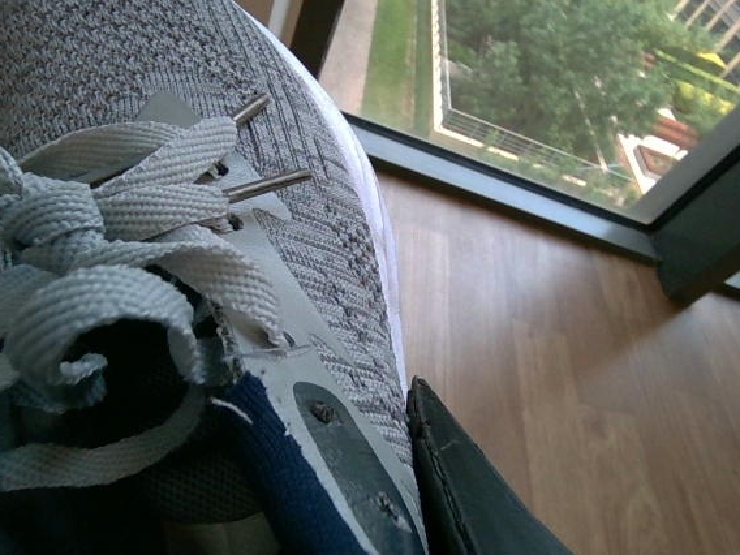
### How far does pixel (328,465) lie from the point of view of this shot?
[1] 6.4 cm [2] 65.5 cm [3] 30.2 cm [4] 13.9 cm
1

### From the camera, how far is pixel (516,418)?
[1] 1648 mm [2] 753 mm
2

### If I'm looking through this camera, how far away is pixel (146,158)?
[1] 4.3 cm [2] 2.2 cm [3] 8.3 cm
3

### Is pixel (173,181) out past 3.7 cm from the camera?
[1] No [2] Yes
2

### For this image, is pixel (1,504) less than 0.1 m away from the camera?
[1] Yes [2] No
1

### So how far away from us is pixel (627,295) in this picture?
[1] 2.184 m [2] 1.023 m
2

